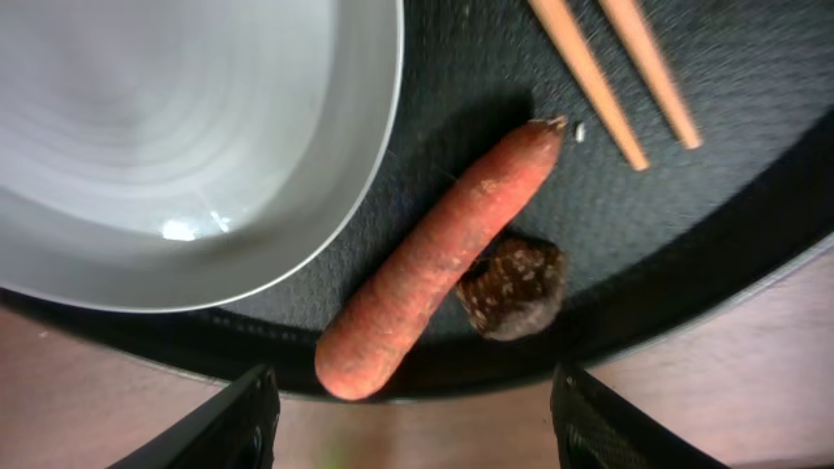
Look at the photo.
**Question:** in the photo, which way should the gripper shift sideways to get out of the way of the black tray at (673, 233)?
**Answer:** left

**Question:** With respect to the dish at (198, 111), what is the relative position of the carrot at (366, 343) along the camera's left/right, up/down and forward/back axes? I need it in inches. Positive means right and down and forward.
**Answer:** +2.0, +3.1, +0.7

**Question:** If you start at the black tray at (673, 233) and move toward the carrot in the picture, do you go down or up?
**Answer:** down

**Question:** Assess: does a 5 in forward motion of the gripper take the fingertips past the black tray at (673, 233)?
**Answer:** yes

